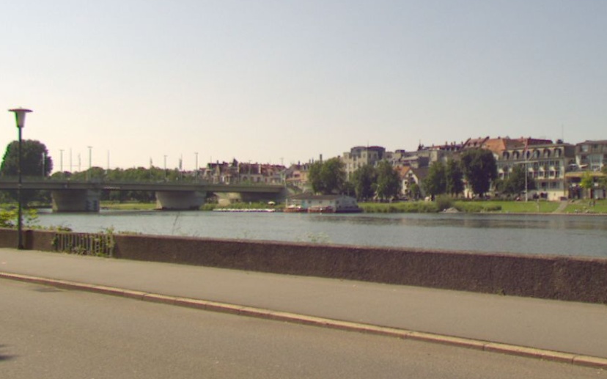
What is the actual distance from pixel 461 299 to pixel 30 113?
15.8 meters

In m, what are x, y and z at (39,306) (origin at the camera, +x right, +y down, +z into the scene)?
(-3.86, 1.68, 11.24)

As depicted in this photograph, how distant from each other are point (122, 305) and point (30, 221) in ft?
51.9

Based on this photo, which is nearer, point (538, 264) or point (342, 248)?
point (538, 264)

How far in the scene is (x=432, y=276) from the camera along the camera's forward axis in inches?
443

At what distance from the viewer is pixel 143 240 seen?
17131mm

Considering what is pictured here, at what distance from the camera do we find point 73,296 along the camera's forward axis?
1265 centimetres

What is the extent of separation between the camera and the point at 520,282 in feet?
33.2

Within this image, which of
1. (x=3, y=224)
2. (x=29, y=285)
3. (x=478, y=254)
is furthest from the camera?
(x=3, y=224)

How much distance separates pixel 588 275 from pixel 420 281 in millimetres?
2822

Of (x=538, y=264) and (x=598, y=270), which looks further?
(x=538, y=264)

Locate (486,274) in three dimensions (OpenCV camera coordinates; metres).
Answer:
(2.70, 1.22, 10.53)

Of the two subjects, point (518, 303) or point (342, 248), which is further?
point (342, 248)

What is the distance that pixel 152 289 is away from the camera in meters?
12.5

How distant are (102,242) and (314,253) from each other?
725cm

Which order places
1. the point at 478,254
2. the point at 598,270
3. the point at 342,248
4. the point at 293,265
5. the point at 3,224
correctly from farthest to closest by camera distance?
the point at 3,224, the point at 293,265, the point at 342,248, the point at 478,254, the point at 598,270

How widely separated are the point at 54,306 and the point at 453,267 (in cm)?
600

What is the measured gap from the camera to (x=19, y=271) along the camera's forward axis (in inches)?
638

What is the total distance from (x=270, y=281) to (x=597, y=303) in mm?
5809

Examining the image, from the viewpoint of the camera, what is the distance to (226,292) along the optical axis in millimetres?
11967

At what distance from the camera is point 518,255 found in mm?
10499

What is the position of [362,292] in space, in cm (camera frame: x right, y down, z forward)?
(94, 155, 1131)

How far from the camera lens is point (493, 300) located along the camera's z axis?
1009 centimetres
